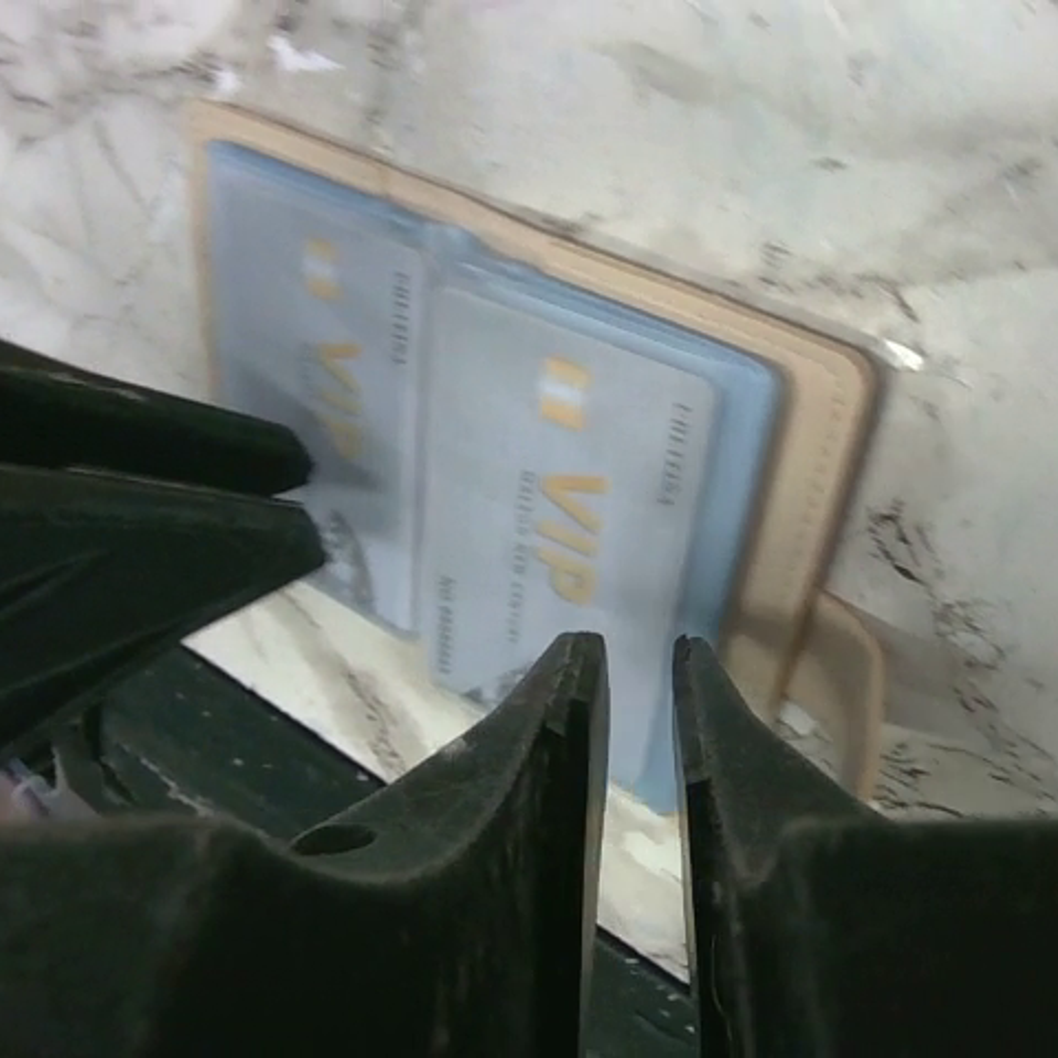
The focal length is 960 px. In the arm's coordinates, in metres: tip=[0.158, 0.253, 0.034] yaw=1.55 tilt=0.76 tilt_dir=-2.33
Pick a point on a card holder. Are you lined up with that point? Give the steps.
Card holder: at (799, 649)
Spot straight below the gripper: (706, 609)
Error right in the image ≈ 0.016 m
Error up in the image ≈ -0.004 m
Image right, in the arm's axes = (cos(yaw), sin(yaw)) = (cos(1.55), sin(1.55)) = (0.021, 1.000)
Image up, in the arm's axes = (-sin(yaw), cos(yaw)) = (-1.000, 0.021)
Move = error right × image right + error up × image up = 0.016 × (0.021, 1.000) + (-0.004) × (-1.000, 0.021) = (0.004, 0.016) m
Goal = tip + move = (0.158, 0.253) + (0.004, 0.016) = (0.162, 0.269) m
Length of the move = √(0.004² + 0.016²) = 0.016 m
Lined up (within 0.02 m)? 0.016 < 0.02, so yes
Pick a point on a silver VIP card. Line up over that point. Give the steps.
Silver VIP card: at (565, 452)
Spot straight below the gripper: (706, 609)
Error right in the image ≈ -0.029 m
Error up in the image ≈ 0.023 m
Image right, in the arm's axes = (cos(yaw), sin(yaw)) = (cos(1.55), sin(1.55)) = (0.021, 1.000)
Image up, in the arm's axes = (-sin(yaw), cos(yaw)) = (-1.000, 0.021)
Move = error right × image right + error up × image up = -0.029 × (0.021, 1.000) + 0.023 × (-1.000, 0.021) = (-0.024, -0.029) m
Goal = tip + move = (0.158, 0.253) + (-0.024, -0.029) = (0.134, 0.224) m
Length of the move = √((-0.024)² + (-0.029)²) = 0.038 m
Lined up before the move (within 0.02 m)? 0.038 ≥ 0.02, so no
